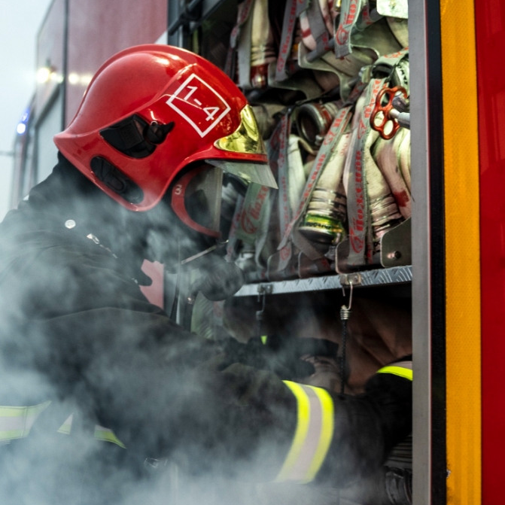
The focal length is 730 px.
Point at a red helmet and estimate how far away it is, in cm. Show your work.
Location: (164, 132)
Edge pixels: (80, 107), (266, 162)
Size in the image = sqrt((266 - 80)^2 + (162 - 107)^2) = 194 px
Real size: about 31.9 cm
Depth = focal length * real size / size in the image = 730 * 31.9 / 194 = 120.0 cm
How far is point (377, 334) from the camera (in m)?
1.264
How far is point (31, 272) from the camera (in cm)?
92.9
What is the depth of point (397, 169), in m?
1.138
